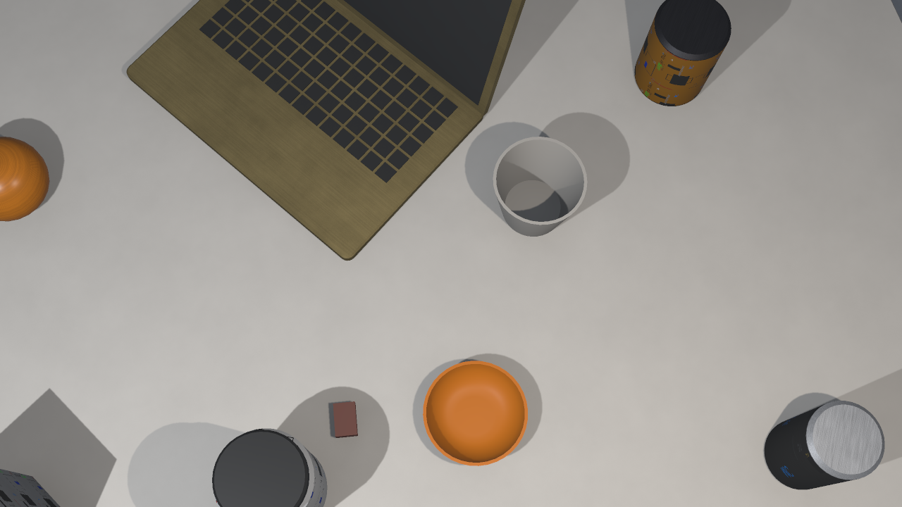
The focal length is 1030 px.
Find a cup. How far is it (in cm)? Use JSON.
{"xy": [538, 184], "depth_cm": 104.7}
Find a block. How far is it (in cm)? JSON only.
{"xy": [345, 420], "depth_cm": 96.6}
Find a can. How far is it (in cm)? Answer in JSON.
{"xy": [825, 446], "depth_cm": 85.7}
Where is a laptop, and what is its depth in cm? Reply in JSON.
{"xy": [332, 96], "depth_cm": 106.1}
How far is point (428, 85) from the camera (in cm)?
106.7
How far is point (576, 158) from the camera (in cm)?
97.8
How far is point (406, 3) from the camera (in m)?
1.017
